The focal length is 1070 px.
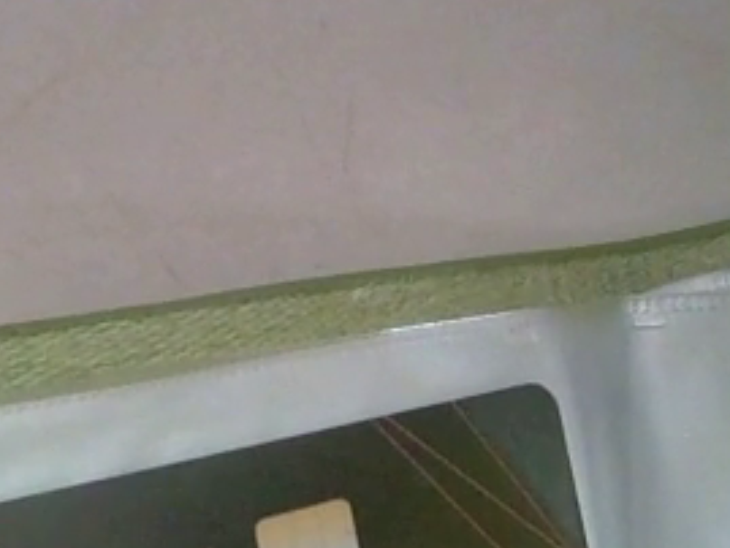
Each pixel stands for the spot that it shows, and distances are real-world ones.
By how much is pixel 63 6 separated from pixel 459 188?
1.70 inches

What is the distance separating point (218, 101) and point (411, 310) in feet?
0.093

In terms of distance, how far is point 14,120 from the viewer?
0.332ft

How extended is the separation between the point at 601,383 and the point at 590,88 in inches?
1.23

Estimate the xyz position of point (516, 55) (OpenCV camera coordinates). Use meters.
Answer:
(0.015, -0.022, 0.115)

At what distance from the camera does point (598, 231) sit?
0.374ft

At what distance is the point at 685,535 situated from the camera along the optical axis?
10.9cm

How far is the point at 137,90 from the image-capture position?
0.104 m

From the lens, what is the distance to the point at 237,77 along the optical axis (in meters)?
0.107

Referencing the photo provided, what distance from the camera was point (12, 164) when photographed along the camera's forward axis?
0.329ft

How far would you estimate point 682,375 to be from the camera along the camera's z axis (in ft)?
0.369

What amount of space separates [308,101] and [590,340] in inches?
1.45

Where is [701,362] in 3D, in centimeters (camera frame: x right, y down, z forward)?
(3.4, 0.9, 11.3)

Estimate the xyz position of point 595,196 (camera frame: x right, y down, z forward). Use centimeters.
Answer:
(2.4, -0.8, 11.5)

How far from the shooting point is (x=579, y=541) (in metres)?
0.101

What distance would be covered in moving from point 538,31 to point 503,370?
0.122 ft

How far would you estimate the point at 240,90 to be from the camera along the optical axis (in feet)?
0.351

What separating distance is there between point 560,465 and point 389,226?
29 millimetres
